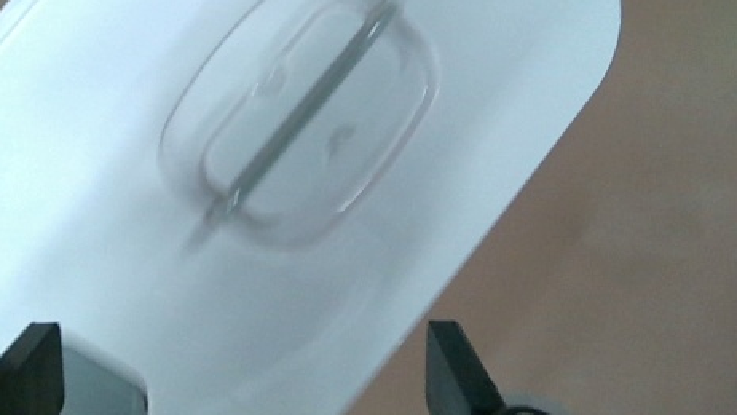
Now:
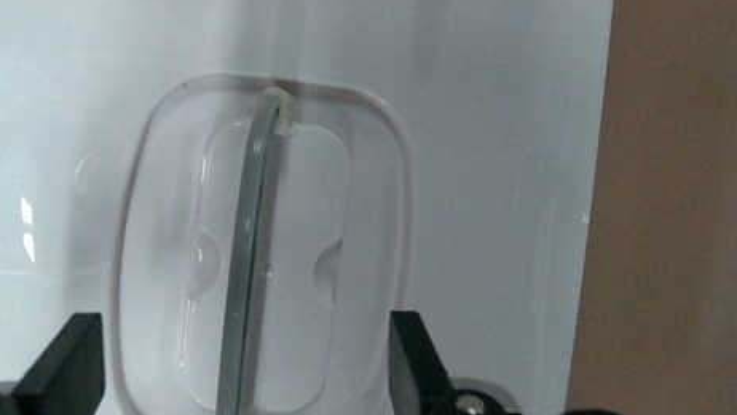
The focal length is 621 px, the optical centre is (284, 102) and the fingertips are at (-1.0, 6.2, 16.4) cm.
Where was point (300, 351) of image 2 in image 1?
[290, 179]
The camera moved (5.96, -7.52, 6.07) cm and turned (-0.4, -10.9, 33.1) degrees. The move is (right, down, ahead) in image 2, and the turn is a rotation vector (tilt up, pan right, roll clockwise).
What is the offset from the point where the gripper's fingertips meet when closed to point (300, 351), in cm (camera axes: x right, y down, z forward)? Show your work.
Same point in image 1: (290, 179)
Lens distortion: small
Without the rotation = (290, 179) rotated by (0.4, 10.9, -33.1) degrees = (445, 127)
Disparity in y = 127 - 351 = -224 px
Pixels from centre = 127 - 102 = 25 px
Depth = (focal length * move down - pixels from centre * move ahead) / disparity = (621 * (-7.52) - 25 * 6.07) / (-224) = (-4669.92 - 151.75) / (-224) = -4821.67 / (-224) = 21.5 cm
Right of the camera = (x - centre x) * depth / focal length = (300 - 284) * 21.5 / 621 = 0.6 cm
Down from the camera = (y - centre y) * depth / focal length = (351 - 102) * 21.5 / 621 = 8.6 cm
Offset = (right, down, depth) - fingertips = (0.6, 8.6, 21.5) - (-1.0, 6.2, 16.4) = (1.6, 2.4, 5.1) cm
Between the fingers? no
